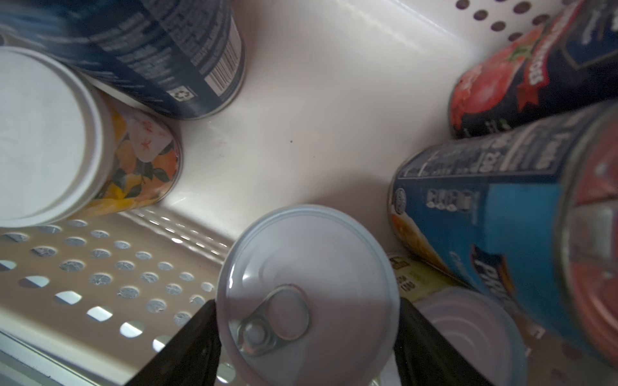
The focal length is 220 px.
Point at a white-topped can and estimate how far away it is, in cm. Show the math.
Location: (307, 296)
Endpoints: (216, 295), (398, 295)
Size in pixels = 398 - 216 = 182 px
Real size ≈ 7.2 cm
Depth = focal length × real size / size in pixels = 220 × 7.2 / 182 = 8.7 cm
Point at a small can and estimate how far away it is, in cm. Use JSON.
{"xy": [552, 74], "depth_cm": 9.9}
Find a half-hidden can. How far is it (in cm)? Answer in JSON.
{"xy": [164, 50], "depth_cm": 8.7}
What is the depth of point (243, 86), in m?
0.160
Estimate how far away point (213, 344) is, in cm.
8.7
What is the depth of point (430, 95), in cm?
16.8
